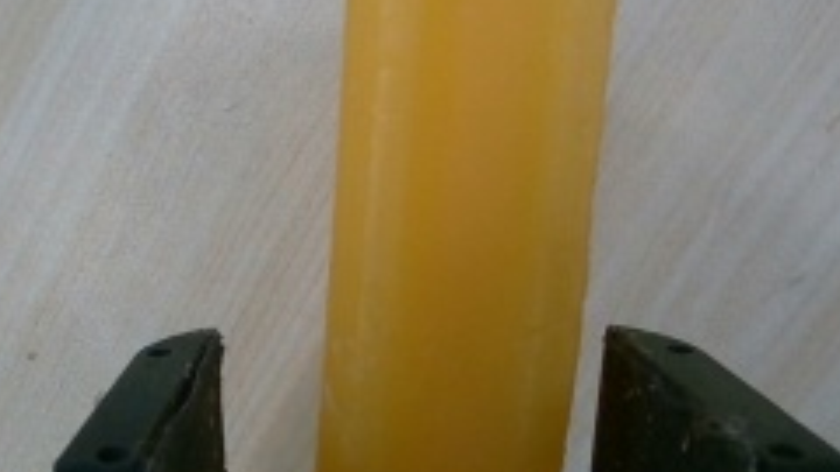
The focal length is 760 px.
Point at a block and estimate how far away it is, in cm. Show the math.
Location: (463, 330)
Endpoints: (327, 318), (578, 336)
Span in the image = sqrt((578 - 327)**2 + (336 - 318)**2) = 252 px
Actual span ~ 2.9 cm
Distance = focal length * actual span / span in the image = 760 * 2.9 / 252 = 8.7 cm
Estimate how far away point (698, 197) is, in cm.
14.9
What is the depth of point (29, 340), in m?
0.157
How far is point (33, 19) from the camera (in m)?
0.149
